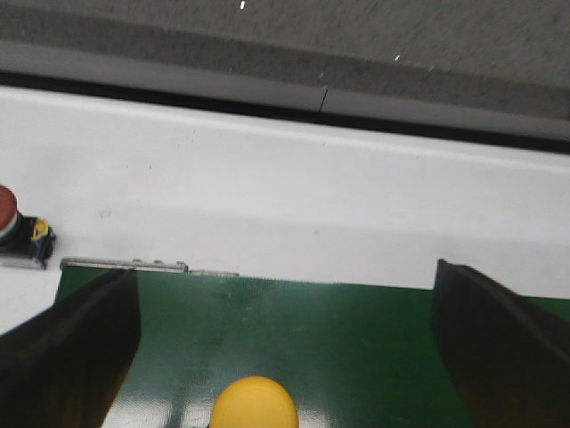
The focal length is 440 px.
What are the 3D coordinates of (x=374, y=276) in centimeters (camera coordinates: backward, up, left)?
(-37.4, -7.1, -7.6)

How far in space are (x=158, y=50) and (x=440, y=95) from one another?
0.819 ft

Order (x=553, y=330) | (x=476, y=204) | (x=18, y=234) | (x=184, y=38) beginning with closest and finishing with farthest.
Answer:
(x=553, y=330), (x=18, y=234), (x=184, y=38), (x=476, y=204)

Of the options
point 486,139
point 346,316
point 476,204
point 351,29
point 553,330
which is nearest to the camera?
point 553,330

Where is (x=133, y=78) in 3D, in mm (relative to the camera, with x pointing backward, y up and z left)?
(-409, 107, 142)

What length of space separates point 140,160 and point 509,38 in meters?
0.353

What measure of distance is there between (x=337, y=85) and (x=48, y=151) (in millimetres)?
263

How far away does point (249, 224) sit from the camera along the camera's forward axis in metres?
0.382

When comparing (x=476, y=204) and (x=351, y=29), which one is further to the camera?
(x=476, y=204)

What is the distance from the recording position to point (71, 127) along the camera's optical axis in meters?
0.403

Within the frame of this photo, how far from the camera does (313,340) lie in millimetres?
277

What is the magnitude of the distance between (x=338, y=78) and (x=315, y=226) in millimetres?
132

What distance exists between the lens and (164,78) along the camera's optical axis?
404 mm

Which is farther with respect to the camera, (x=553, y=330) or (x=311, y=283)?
(x=311, y=283)

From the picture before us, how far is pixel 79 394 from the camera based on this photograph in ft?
0.244

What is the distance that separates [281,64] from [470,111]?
19.0 centimetres

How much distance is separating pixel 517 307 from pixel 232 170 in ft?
1.124

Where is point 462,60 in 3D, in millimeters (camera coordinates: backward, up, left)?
(-377, 115, -152)

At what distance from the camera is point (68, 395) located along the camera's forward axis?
0.232 ft

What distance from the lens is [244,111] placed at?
1.450 ft

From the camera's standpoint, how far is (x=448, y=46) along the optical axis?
383 mm

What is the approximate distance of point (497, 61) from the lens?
38.3 cm

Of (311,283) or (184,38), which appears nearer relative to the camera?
(311,283)
